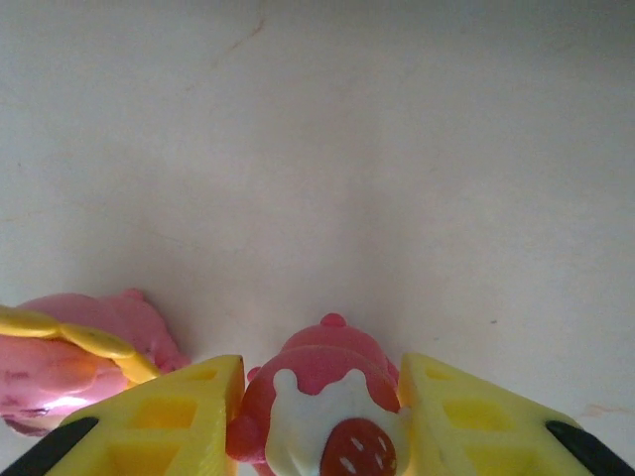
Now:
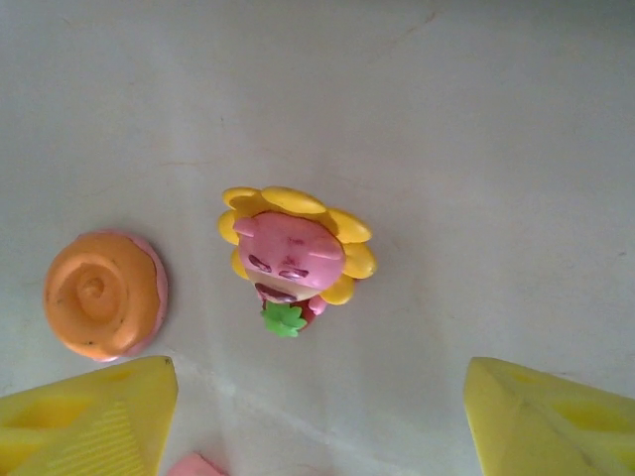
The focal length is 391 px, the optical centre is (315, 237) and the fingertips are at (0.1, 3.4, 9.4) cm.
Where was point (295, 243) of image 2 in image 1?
[16, 378]
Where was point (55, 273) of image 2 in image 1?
out of view
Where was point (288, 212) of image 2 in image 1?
[10, 335]
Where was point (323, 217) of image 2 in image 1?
[60, 336]
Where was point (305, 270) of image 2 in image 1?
[39, 408]
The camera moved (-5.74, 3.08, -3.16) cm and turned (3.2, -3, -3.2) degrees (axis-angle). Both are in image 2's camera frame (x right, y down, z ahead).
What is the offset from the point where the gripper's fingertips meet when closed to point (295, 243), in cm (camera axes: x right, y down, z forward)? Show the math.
In image 1: (16, 378)
Lens distortion: small
Without the rotation = (16, 378) rotated by (-3.2, 3, 3.2) degrees = (34, 381)
Disparity in x = 34 - 295 = -261 px
Pixels from centre = 34 - 315 = -281 px
Depth = (focal length · move right - pixels from centre · move ahead) / disparity = (391 · (-5.74) - (-281) · (-3.16)) / (-261) = (-2244.34 - 887.96) / (-261) = -3132.3 / (-261) = 12.0 cm
Right of the camera = (x - centre x) · depth / focal length = (295 - 315) · 12.0 / 391 = -0.6 cm
Down from the camera = (y - centre y) · depth / focal length = (243 - 237) · 12.0 / 391 = 0.2 cm
Offset = (right, down, depth) - fingertips = (-0.6, 0.2, 12.0) - (0.1, 3.4, 9.4) = (-0.7, -3.2, 2.6) cm
If I closed now, would that point be between the fingertips? no
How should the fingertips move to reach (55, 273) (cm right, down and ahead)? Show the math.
In image 1: out of view, so can't triangulate
Depth by eye ≈ 17.7 cm
Right of the camera = (x - centre x) · depth / focal length = (55 - 315) · 17.7 / 391 = -11.8 cm
Down from the camera = (y - centre y) · depth / focal length = (273 - 237) · 17.7 / 391 = 1.6 cm
Offset = (right, down, depth) - fingertips = (-11.8, 1.6, 17.7) - (0.1, 3.4, 9.4) = (-11.9, -1.8, 8.3) cm
If I closed now, would that point be between the fingertips? no
